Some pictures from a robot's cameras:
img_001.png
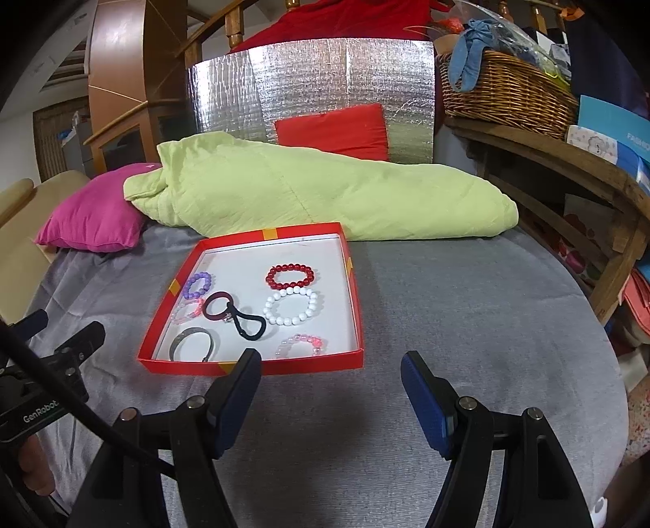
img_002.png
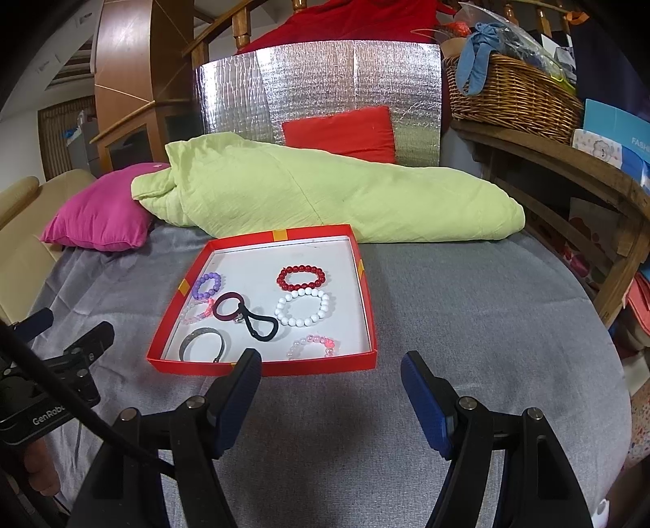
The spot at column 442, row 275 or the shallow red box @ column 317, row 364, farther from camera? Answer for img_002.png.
The more distant is the spot at column 442, row 275.

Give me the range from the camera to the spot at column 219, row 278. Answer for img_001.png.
It's about 366 mm away.

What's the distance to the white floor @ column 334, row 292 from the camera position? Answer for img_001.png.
The depth is 321 mm.

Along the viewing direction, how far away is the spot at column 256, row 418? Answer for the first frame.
Roughly 200 mm.

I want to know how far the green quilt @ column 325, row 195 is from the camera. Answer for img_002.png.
It's about 420 mm away.

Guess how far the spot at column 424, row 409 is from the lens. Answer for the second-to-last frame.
Somewhere near 82 mm.

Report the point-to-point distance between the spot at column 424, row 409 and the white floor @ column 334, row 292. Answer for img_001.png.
Roughly 244 mm.

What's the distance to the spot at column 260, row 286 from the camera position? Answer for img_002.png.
Roughly 348 mm from the viewpoint.

